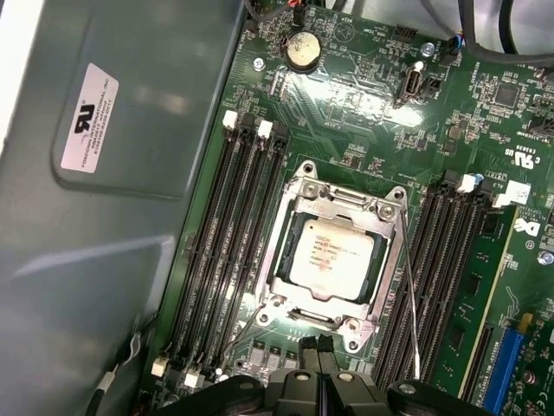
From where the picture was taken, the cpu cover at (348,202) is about 199 mm away.
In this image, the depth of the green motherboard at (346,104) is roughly 204 mm.
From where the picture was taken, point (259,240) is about 206 mm away.
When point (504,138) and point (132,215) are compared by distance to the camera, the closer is point (132,215).
